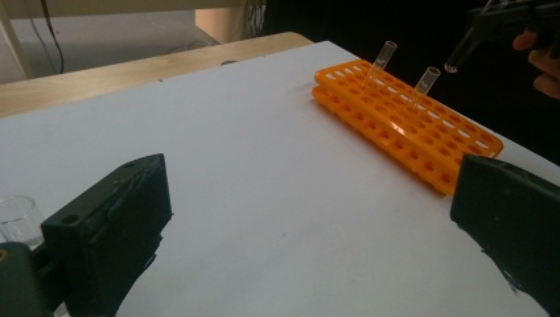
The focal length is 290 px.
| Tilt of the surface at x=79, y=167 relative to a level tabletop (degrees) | 0 |
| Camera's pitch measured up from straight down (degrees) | 47 |
